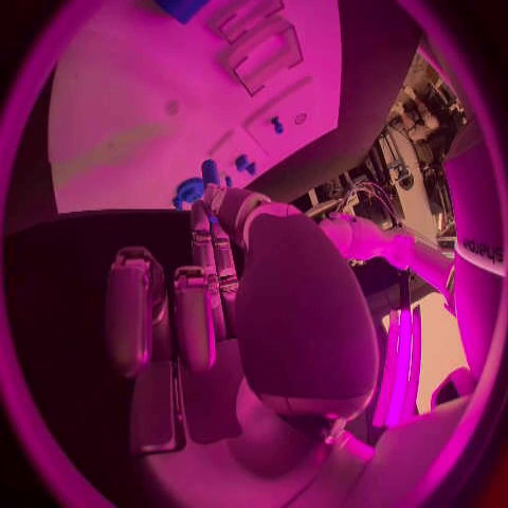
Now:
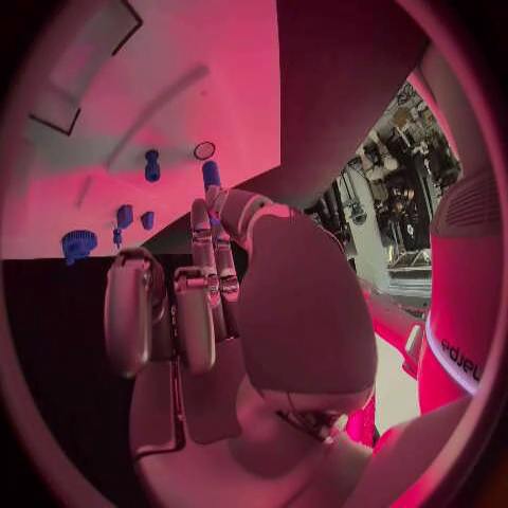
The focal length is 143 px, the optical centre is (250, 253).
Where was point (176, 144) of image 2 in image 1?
[288, 114]
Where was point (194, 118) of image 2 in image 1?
[300, 101]
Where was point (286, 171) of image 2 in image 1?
[340, 133]
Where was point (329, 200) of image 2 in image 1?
[375, 161]
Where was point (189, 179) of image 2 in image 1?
[286, 138]
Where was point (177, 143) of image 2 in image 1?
[289, 114]
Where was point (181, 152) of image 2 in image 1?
[289, 120]
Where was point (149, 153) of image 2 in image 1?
[275, 118]
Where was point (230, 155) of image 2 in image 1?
[311, 122]
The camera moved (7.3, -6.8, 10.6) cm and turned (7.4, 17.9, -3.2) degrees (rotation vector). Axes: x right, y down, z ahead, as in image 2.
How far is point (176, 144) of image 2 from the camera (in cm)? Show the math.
In image 1: (288, 114)
Lens distortion: too large to triangulate
Depth ≈ 10.3 cm
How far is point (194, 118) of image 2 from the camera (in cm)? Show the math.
In image 1: (300, 101)
Lens distortion: too large to triangulate
Depth ≈ 9.0 cm
